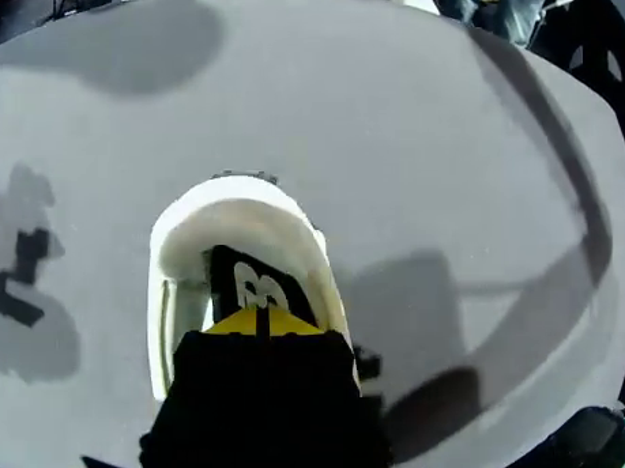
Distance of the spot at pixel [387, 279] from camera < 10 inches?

yep

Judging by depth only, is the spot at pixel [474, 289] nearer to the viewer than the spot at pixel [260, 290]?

nope

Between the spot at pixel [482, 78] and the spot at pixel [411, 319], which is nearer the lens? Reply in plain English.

The spot at pixel [411, 319] is closest.

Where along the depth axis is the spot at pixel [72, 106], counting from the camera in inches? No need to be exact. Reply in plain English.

Roughly 7 inches from the viewpoint.

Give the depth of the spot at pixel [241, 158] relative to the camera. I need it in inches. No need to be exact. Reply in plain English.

Maybe 7 inches.

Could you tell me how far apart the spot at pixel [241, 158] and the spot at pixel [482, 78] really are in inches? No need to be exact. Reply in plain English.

Estimated: 11 inches.

